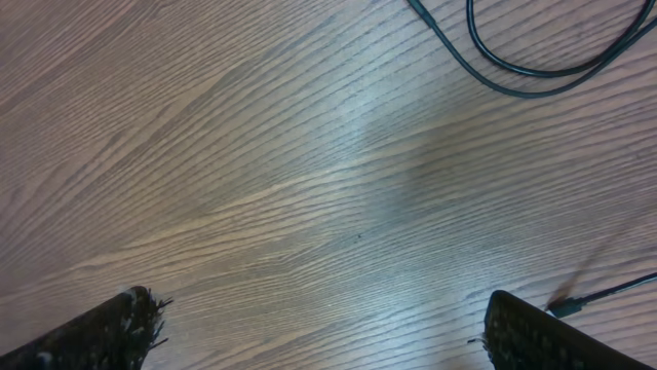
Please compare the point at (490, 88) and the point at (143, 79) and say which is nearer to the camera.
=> The point at (490, 88).
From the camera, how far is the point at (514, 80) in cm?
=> 26.9 cm.
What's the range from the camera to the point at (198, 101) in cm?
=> 33.6 cm.
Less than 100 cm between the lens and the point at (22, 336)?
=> Yes.
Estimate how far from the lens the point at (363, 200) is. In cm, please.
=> 32.2 cm.
